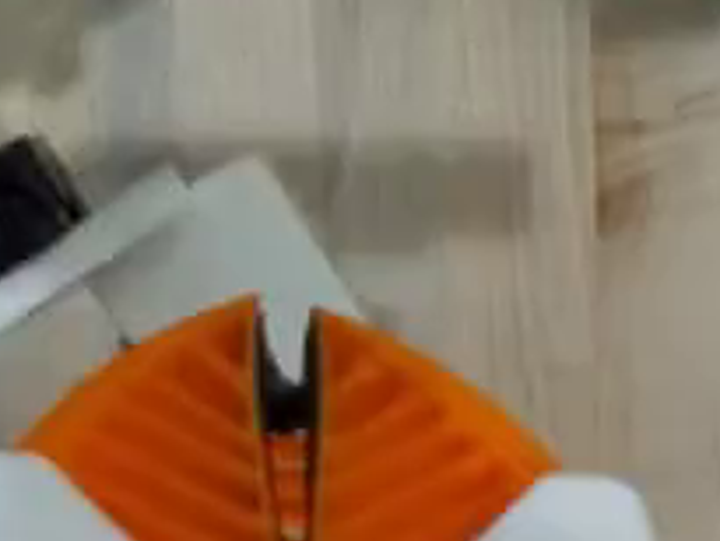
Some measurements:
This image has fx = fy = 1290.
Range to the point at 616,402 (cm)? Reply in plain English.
The camera sees the point at 616,402 at a depth of 44.3 cm.
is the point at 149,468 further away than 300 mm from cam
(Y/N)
N
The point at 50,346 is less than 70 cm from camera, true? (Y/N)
Y
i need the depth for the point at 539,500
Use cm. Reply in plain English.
The z-distance from the camera to the point at 539,500 is 15.8 cm.
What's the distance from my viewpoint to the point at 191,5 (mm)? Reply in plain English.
The z-distance from the camera to the point at 191,5 is 412 mm.
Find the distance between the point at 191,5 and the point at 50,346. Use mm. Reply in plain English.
The real-world distance between the point at 191,5 and the point at 50,346 is approximately 120 mm.
